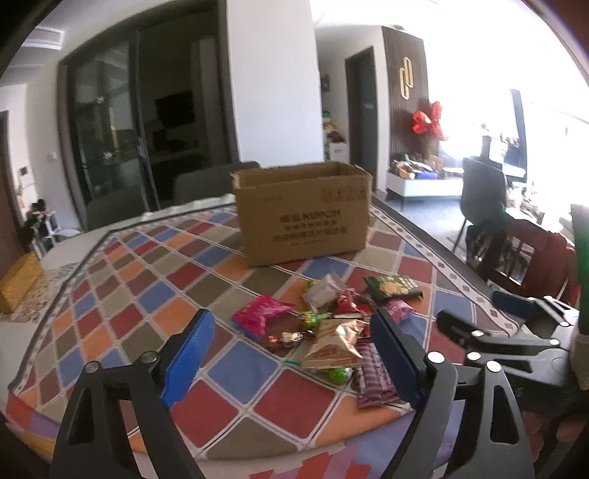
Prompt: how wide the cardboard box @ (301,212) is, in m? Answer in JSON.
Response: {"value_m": 0.220}

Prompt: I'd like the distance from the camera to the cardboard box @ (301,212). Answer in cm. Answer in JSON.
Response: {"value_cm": 36.0}

